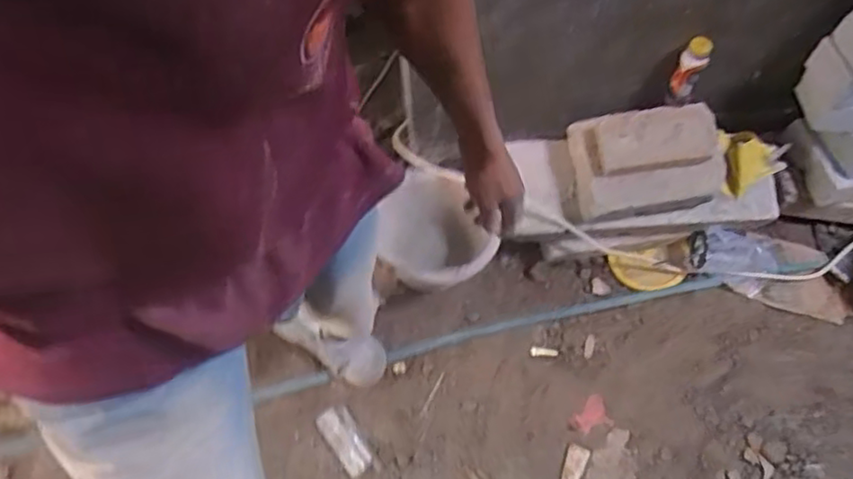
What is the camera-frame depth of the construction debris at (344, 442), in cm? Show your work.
Opposite edges: (326, 409), (366, 471)
True size across the line of sight: about 13.9 cm
Apparent size = sqrt((366 - 326)^2 + (471 - 409)^2) = 74 px
Focal length: about 660 px
Distance = focal length * true size / apparent size = 660 * 13.9 / 74 = 124.0 cm
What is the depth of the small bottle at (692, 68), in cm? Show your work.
Opposite edges: (706, 36), (669, 101)
True size across the line of sight: about 14.7 cm
Apparent size = sqrt((706 - 669)^2 + (101 - 36)^2) = 75 px
Distance = focal length * true size / apparent size = 660 * 14.7 / 75 = 129.4 cm
